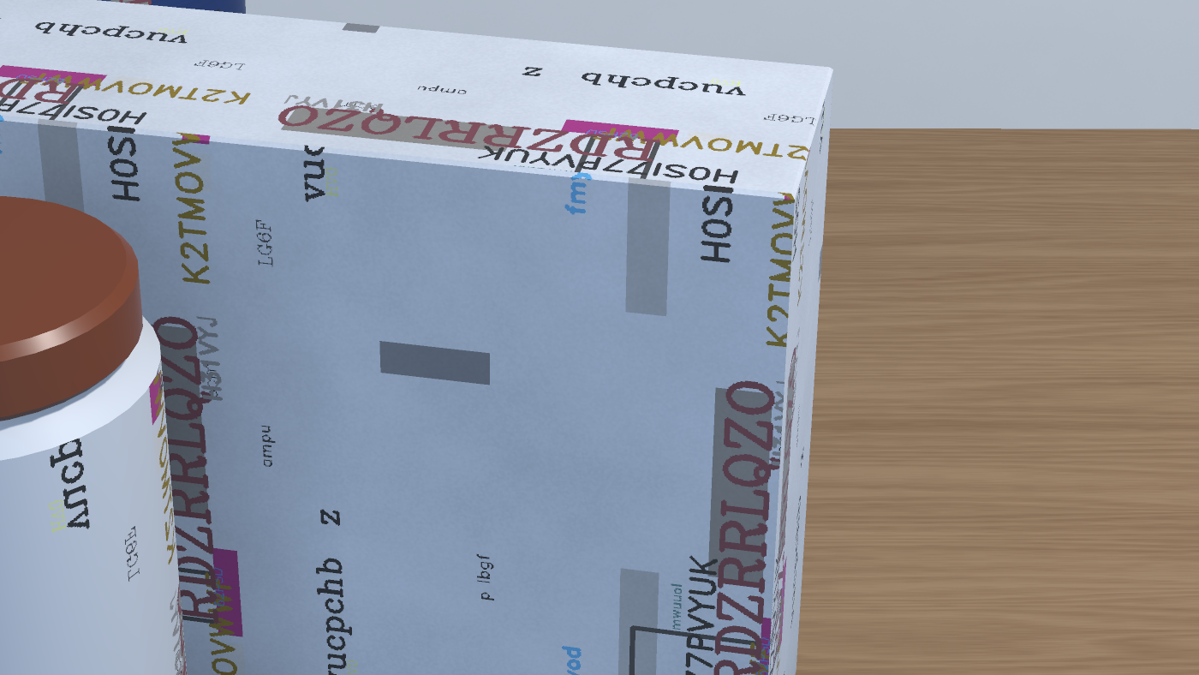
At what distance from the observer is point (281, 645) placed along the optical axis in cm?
56.4

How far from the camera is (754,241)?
493 millimetres

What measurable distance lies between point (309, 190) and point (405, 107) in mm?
27

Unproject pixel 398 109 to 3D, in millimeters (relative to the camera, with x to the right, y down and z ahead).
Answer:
(-40, -45, 518)

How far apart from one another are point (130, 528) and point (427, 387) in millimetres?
72

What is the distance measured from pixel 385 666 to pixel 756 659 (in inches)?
3.19

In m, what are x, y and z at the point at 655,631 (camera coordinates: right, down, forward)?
(0.012, 0.061, 0.542)

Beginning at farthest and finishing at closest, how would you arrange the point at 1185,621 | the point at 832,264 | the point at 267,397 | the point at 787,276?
the point at 832,264 > the point at 1185,621 > the point at 267,397 > the point at 787,276

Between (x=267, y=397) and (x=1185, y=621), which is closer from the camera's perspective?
(x=267, y=397)

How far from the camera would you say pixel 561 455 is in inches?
20.68

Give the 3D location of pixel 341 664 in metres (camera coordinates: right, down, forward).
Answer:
(-0.056, 0.070, 0.563)

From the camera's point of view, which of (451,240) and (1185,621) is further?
(1185,621)

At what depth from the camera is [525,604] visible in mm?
545

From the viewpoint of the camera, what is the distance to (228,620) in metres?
0.563

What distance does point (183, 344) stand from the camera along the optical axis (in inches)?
20.88

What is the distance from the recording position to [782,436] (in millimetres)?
515

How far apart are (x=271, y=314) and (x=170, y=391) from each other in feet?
0.101

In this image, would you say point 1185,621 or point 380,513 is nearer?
point 380,513

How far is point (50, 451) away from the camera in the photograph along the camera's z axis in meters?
0.459

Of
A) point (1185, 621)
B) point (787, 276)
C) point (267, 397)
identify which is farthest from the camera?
point (1185, 621)

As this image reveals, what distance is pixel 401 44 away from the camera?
545 mm

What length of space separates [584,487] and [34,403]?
121 millimetres

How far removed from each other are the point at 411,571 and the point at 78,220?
108 millimetres
